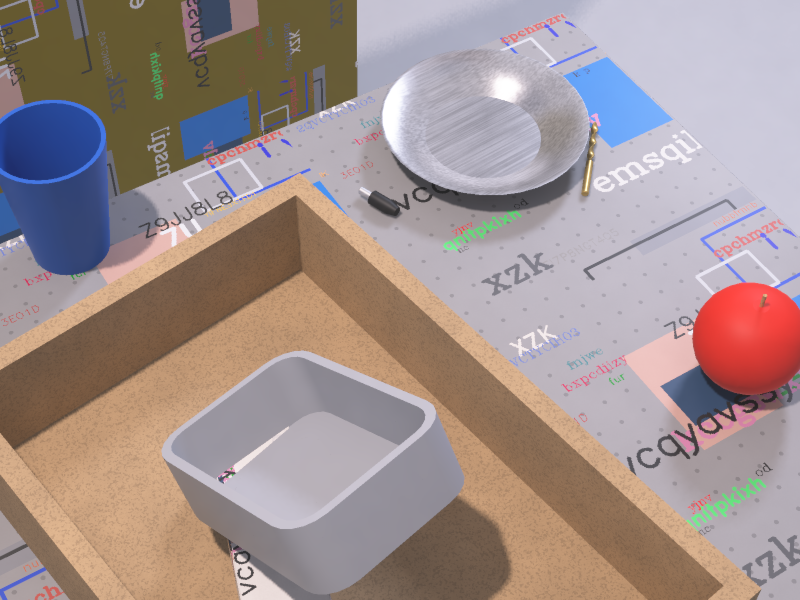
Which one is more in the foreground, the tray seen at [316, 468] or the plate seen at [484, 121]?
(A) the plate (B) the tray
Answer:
(B)
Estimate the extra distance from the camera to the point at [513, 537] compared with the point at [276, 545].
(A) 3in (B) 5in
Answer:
(B)
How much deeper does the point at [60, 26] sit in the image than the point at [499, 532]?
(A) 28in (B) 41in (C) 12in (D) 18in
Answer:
(D)
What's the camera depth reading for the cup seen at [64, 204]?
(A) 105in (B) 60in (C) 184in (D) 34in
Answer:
(D)
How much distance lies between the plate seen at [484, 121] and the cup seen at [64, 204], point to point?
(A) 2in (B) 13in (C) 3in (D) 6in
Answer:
(B)
